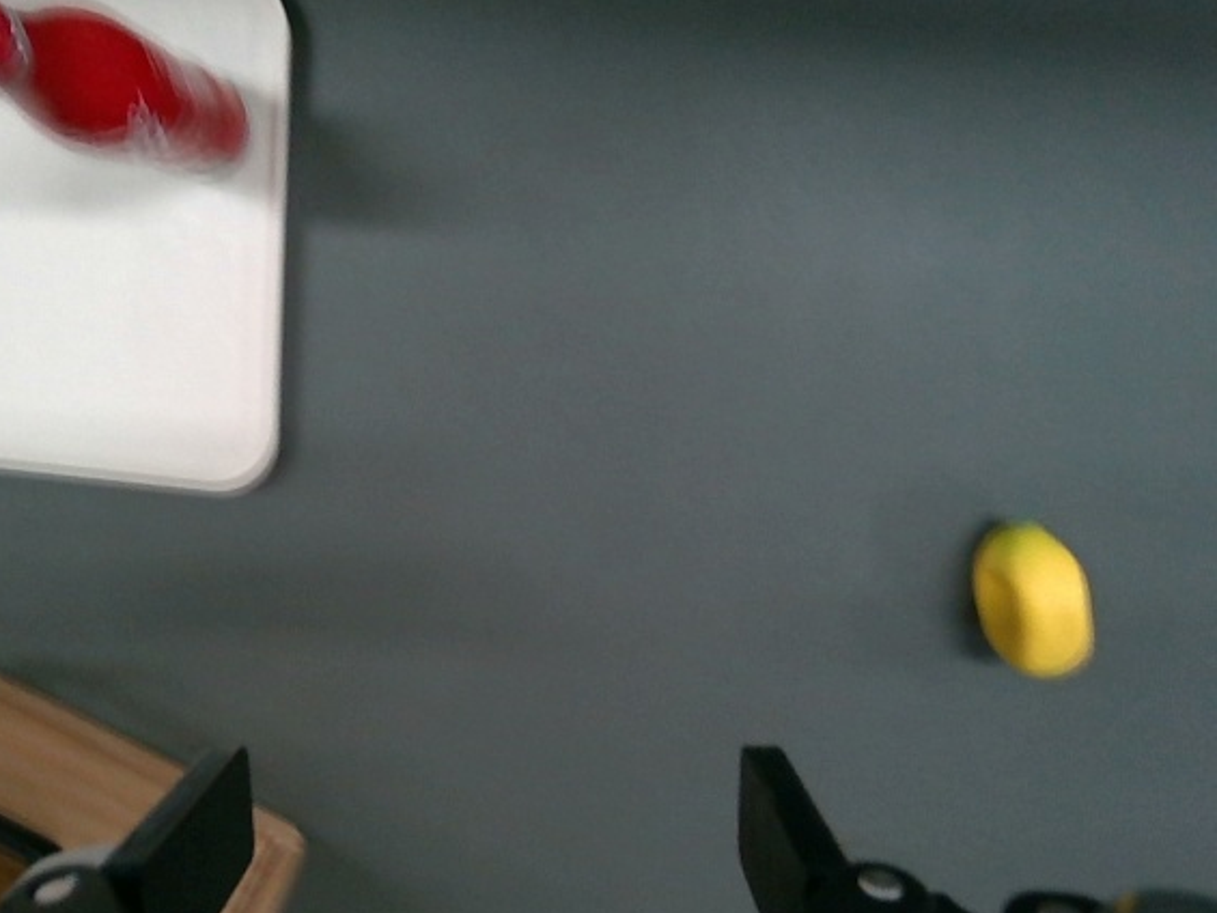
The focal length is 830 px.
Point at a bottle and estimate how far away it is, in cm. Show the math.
Pixel: (80, 74)
Opposite edges: (39, 124), (95, 13)
Span in the image = sqrt((95 - 39)^2 + (124 - 13)^2) = 124 px
Real span ≈ 4.6 cm
Depth = focal length * real span / span in the image = 830 * 4.6 / 124 = 30.8 cm
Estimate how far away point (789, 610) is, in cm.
47.6
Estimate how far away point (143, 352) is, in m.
0.440
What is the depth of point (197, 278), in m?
0.430
